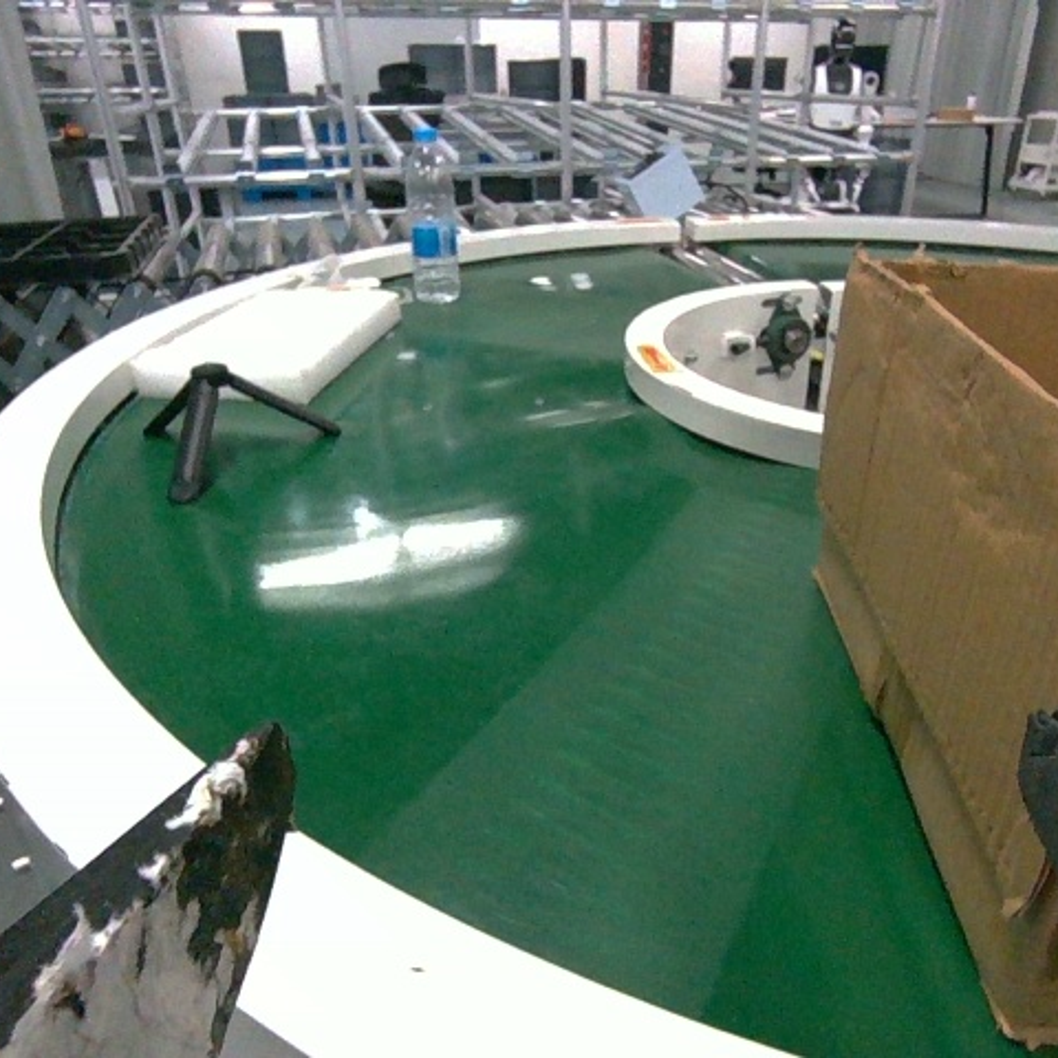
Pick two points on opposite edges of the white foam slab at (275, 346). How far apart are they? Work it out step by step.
Physical size ~ 22.4 cm
Edge pixels: (153, 346), (371, 346)
Size in the image = 371 - 153 = 218 px
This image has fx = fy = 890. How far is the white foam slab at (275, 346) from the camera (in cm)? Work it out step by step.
Distance = focal length * physical size / size in the image = 890 * 22.4 / 218 = 91.4 cm
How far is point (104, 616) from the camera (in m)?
0.539
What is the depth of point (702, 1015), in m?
0.314
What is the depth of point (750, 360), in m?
1.130
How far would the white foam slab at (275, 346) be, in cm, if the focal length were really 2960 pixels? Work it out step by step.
Distance = focal length * physical size / size in the image = 2960 * 22.4 / 218 = 304.1 cm
